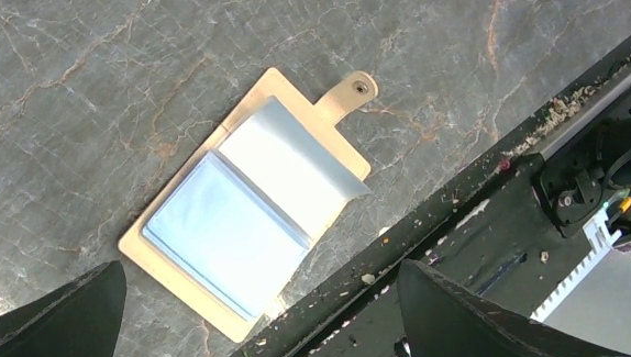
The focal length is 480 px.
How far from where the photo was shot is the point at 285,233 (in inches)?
12.25

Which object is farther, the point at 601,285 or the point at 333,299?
the point at 601,285

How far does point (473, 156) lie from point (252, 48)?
0.676 ft

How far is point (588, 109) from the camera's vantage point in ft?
1.63

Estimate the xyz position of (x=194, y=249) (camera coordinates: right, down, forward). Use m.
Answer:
(-0.074, 0.044, 0.283)

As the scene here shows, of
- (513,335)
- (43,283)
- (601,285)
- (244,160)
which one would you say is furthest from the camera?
(601,285)

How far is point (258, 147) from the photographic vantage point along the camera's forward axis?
1.013ft

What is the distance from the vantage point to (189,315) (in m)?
0.29

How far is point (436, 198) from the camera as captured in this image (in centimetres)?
40.8

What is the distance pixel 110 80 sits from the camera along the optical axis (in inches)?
10.98

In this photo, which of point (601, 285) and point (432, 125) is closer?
point (432, 125)

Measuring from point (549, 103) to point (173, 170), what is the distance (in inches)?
14.19

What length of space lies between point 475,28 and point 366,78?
16.9 cm

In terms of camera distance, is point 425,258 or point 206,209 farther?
point 425,258

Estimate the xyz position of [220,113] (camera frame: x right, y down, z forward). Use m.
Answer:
(-0.063, -0.042, 0.311)

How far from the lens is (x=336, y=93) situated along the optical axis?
33.7 centimetres

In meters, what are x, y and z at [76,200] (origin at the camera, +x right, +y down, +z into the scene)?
(-0.139, 0.013, 0.264)

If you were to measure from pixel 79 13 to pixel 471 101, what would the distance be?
1.001 feet

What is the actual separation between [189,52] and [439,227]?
0.803 feet

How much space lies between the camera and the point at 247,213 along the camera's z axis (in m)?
0.30

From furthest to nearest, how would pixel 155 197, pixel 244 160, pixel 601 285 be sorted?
pixel 601 285 → pixel 244 160 → pixel 155 197

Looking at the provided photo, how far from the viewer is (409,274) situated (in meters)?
0.14

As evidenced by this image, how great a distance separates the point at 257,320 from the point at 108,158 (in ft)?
0.46
